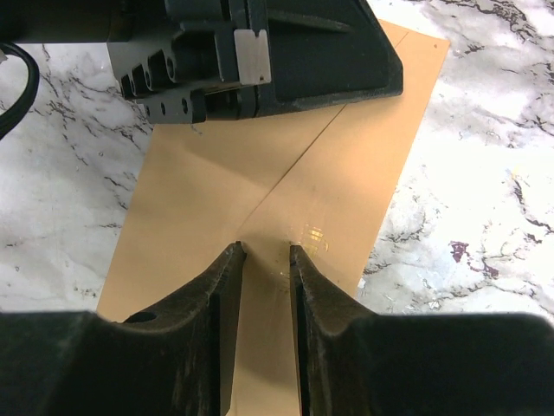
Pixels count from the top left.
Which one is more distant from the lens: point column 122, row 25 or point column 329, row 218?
point column 329, row 218

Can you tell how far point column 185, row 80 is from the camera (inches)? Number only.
2.5

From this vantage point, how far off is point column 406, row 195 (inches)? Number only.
5.8

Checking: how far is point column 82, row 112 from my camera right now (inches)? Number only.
6.2

